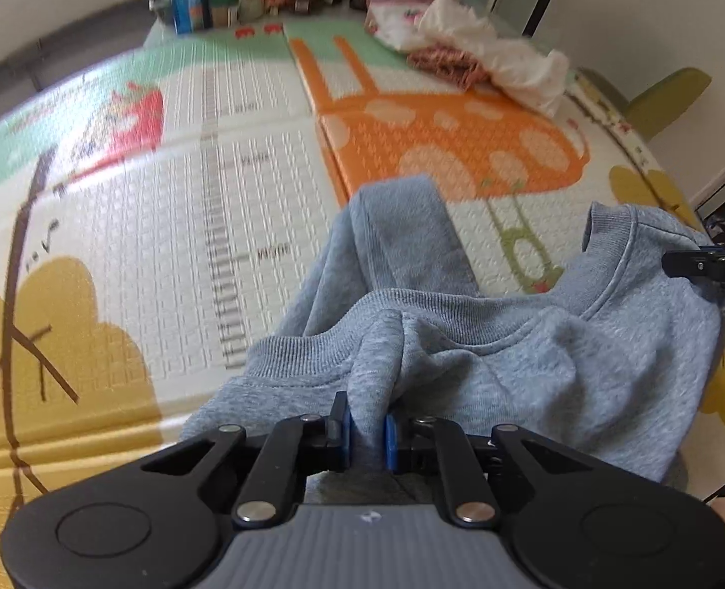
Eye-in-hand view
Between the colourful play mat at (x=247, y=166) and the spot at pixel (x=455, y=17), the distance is 39 cm.
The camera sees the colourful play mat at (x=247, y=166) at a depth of 34 cm.
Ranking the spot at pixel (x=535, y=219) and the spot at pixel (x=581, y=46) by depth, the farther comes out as the spot at pixel (x=581, y=46).
